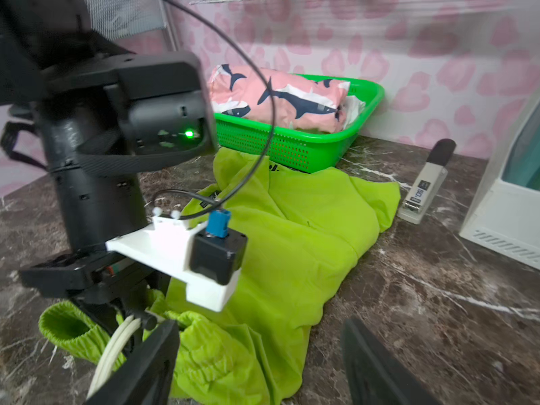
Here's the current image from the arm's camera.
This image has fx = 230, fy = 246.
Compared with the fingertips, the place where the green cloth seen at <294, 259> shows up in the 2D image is higher.
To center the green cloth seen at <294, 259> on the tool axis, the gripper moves 4.1 centimeters right and 8.4 centimeters down.
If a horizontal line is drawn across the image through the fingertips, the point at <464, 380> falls below it.
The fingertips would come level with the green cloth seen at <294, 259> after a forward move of 14.6 centimeters.
